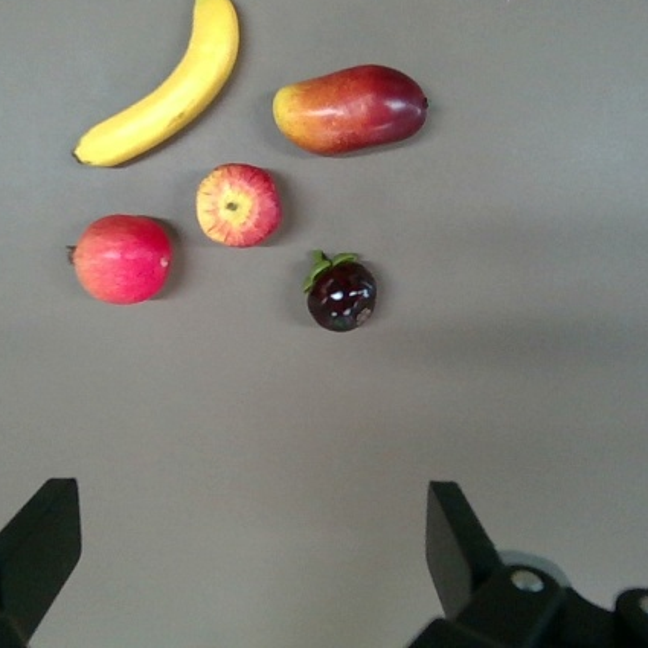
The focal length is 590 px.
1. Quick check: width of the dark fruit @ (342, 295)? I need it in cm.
approx. 5.7 cm
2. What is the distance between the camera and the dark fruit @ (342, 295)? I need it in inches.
approx. 19.1 in
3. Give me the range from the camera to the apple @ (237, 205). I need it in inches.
approx. 18.2 in
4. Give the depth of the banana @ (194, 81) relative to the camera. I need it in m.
approx. 0.473 m
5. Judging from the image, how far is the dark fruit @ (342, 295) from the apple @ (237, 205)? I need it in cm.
approx. 11.2 cm
